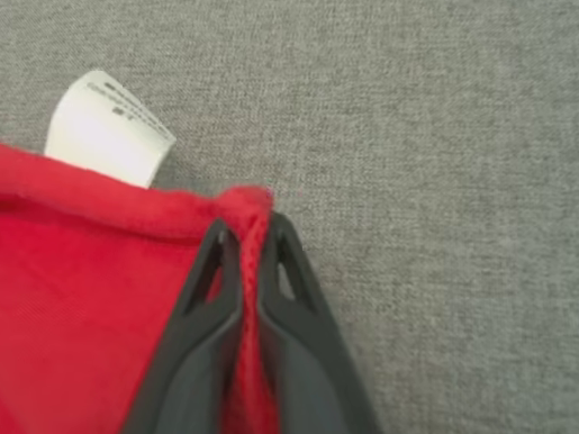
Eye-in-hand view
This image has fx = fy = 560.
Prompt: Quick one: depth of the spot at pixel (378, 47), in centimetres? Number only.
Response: 15.1

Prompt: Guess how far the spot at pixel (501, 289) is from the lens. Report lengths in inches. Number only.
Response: 4.7

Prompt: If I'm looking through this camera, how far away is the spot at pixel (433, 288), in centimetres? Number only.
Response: 12.0

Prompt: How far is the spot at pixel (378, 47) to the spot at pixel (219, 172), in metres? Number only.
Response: 0.055

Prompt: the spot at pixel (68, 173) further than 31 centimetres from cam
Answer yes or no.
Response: No

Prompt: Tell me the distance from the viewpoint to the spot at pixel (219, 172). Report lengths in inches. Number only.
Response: 5.5

